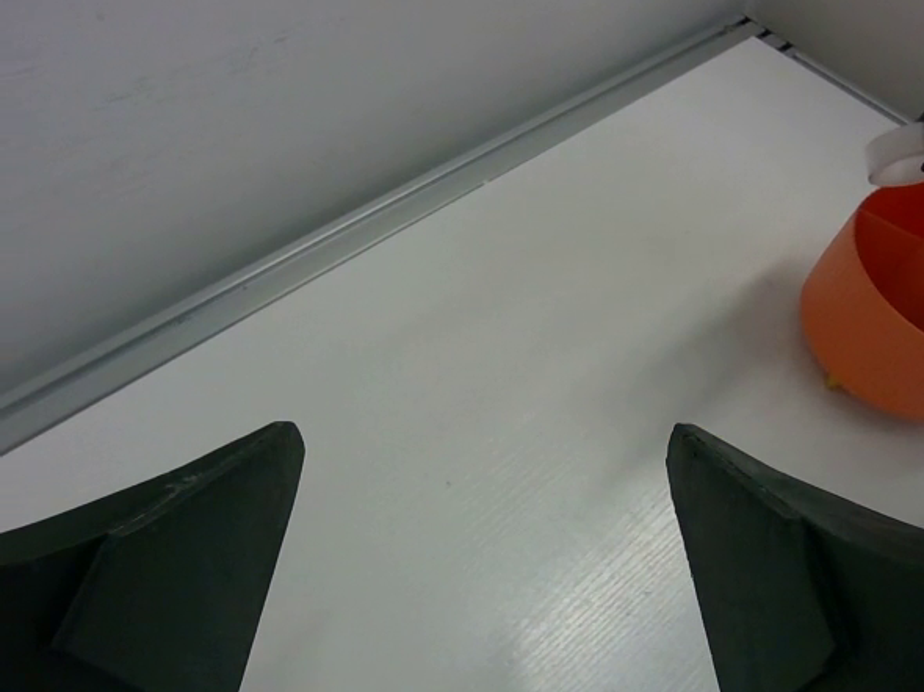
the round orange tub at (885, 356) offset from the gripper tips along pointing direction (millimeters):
157
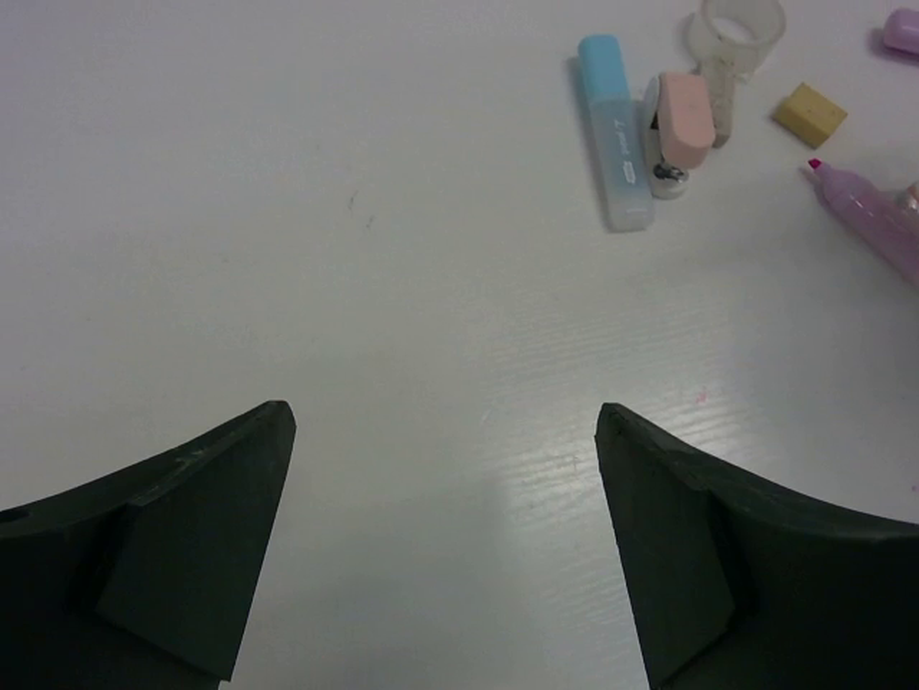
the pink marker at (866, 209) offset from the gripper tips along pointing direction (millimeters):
167
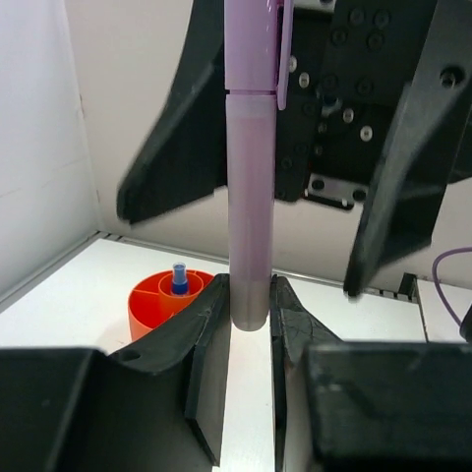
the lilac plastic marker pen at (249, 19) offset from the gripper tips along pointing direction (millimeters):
24
